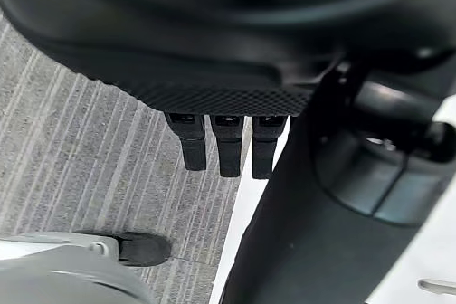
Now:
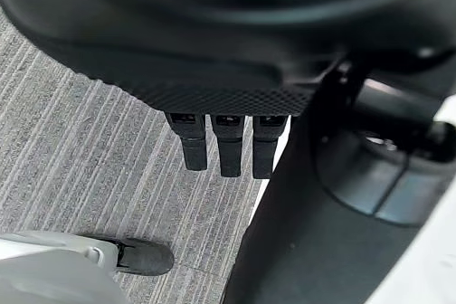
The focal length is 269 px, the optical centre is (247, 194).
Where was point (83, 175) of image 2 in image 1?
[54, 171]
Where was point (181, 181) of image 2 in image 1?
[159, 171]
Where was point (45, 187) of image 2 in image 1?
[15, 186]
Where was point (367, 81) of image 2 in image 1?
on the gripper
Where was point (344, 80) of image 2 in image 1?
on the gripper
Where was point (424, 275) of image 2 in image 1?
hidden
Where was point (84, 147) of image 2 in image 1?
[52, 142]
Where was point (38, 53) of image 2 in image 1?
out of view
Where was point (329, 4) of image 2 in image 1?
on the gripper
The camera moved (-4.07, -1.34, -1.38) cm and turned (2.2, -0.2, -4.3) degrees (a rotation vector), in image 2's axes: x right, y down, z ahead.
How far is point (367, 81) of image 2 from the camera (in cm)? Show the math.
In image 1: it moves with the camera, so can't triangulate
Depth ≈ 4.3 cm
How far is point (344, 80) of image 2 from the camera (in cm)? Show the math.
In image 1: it moves with the camera, so can't triangulate
Depth ≈ 4.6 cm
